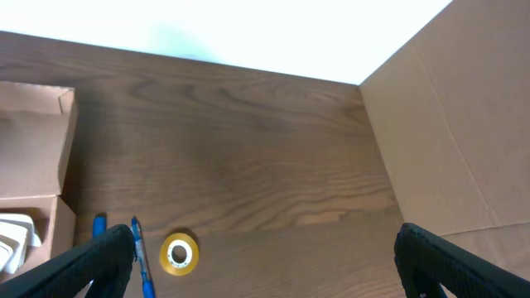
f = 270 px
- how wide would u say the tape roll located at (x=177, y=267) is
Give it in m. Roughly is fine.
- Best guess: 0.05 metres.
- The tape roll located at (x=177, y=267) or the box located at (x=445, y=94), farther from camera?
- That's the box.
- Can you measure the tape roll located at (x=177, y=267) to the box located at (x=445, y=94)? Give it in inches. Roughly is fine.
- Just about 22 inches.
